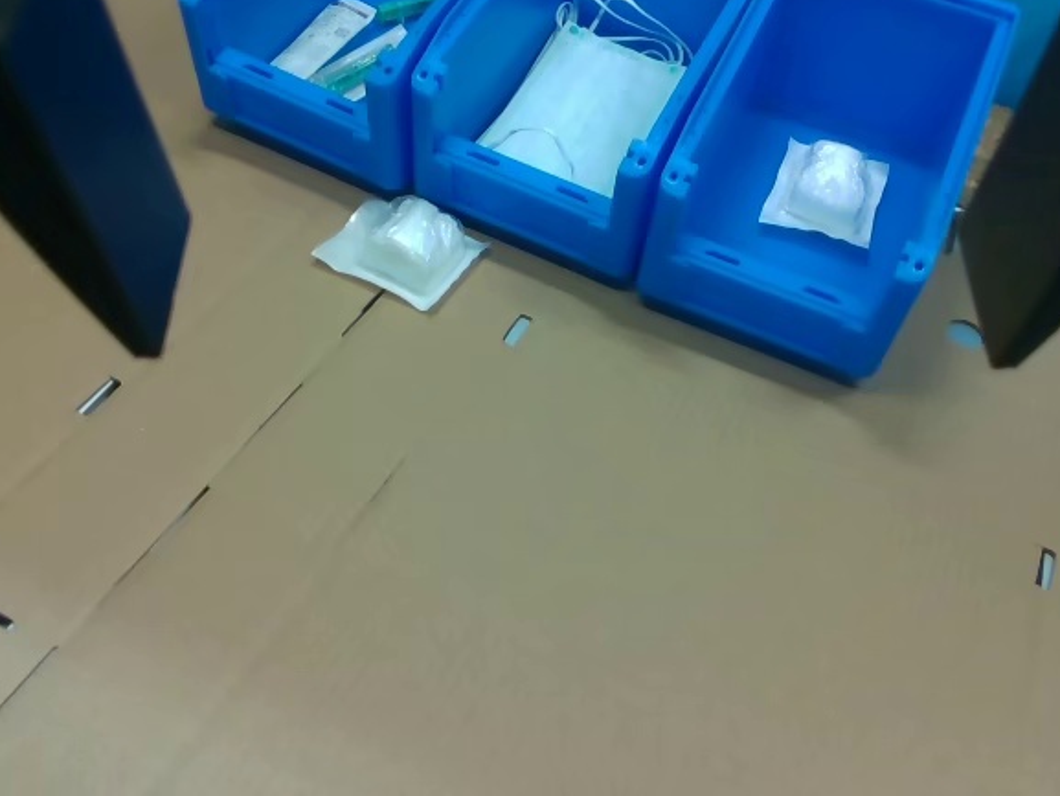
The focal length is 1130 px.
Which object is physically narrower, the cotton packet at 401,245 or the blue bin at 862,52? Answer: the cotton packet
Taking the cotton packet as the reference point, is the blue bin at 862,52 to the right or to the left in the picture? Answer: right
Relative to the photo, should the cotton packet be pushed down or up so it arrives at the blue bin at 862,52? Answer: up
